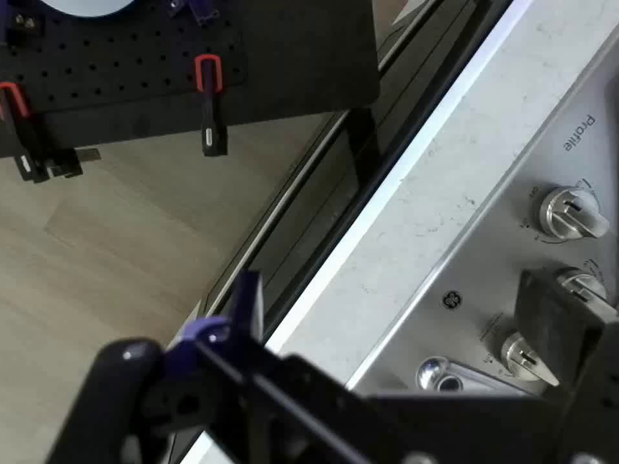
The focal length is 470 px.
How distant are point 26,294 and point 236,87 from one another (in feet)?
3.691

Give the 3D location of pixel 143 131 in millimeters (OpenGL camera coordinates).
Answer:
(-163, 99, -461)

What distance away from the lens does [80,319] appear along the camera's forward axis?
132.2 centimetres

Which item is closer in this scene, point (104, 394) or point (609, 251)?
point (104, 394)

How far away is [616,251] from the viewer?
419 millimetres

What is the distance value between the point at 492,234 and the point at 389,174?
0.331ft

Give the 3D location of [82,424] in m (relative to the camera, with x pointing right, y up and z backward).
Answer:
(-0.041, -0.035, -0.085)

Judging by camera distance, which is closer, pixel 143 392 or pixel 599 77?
pixel 143 392

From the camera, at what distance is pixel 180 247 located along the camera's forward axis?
1.314 m

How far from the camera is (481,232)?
15.85 inches

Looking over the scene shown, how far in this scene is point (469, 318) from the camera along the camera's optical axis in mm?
419

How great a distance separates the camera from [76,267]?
1.285 meters

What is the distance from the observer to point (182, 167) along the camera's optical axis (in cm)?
126.4

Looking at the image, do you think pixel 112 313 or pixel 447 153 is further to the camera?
pixel 112 313

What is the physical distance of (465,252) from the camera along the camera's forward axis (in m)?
0.405

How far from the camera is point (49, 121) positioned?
443mm

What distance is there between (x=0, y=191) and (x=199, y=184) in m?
0.508

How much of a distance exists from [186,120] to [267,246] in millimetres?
273

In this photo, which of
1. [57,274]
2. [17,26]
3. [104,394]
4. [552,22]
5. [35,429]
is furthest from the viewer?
[35,429]

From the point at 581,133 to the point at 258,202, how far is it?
991 mm

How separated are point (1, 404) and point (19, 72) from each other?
1286 millimetres

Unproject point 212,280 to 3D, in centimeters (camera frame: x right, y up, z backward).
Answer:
(-27.9, -13.8, -134.9)

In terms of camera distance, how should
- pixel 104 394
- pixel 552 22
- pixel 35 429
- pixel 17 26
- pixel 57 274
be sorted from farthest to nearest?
pixel 35 429, pixel 57 274, pixel 17 26, pixel 552 22, pixel 104 394
